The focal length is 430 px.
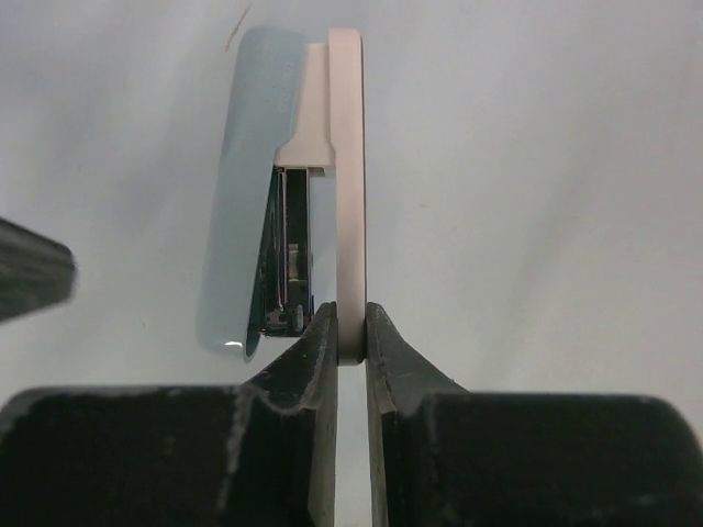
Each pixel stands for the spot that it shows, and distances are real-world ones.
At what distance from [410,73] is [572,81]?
7.3 cm

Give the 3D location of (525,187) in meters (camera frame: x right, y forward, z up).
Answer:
(0.072, 0.183, 0.034)

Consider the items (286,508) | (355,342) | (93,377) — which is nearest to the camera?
(286,508)

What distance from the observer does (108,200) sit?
0.185 metres

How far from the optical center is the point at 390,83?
0.628 feet

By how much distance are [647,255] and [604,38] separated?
0.329 feet

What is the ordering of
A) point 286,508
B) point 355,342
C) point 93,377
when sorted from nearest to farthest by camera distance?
1. point 286,508
2. point 355,342
3. point 93,377

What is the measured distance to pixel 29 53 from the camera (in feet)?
0.645

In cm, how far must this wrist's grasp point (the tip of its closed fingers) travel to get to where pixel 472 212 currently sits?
7.2

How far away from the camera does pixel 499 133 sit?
18.7cm

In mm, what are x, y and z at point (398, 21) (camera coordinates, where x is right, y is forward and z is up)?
(19, 196, 113)

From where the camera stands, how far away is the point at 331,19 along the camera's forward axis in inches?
7.74

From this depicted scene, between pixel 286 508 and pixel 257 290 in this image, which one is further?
pixel 257 290

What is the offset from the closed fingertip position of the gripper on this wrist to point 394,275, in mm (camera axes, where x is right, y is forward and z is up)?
(17, 29, 13)

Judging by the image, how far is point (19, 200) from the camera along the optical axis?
186mm

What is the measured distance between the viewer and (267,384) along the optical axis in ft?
0.265

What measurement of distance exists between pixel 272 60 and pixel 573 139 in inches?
5.29

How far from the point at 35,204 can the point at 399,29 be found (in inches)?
7.09

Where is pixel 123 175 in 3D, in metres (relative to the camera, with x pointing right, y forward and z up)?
(-0.102, 0.187, 0.040)

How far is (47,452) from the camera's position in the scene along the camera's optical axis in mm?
32

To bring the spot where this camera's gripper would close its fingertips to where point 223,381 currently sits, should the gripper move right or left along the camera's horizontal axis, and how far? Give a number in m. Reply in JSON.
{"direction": "left", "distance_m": 0.053}

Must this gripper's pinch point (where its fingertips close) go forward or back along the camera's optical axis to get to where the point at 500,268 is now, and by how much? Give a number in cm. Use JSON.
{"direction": "forward", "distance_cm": 2.9}

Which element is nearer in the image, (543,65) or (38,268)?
(38,268)

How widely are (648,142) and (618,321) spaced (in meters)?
0.080

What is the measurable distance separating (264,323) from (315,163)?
49 millimetres

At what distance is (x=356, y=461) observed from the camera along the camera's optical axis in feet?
0.549

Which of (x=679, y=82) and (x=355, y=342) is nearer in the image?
(x=355, y=342)
